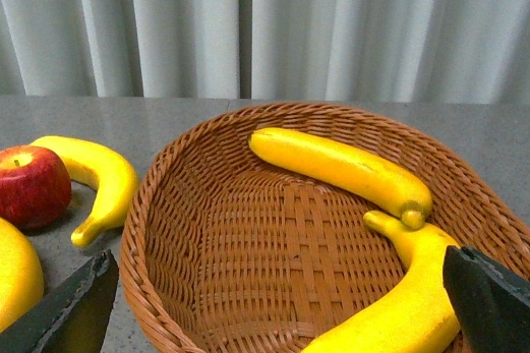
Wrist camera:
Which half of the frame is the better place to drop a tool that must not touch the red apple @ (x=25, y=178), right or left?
Right.
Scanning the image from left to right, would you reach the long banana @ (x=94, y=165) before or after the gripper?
Before.
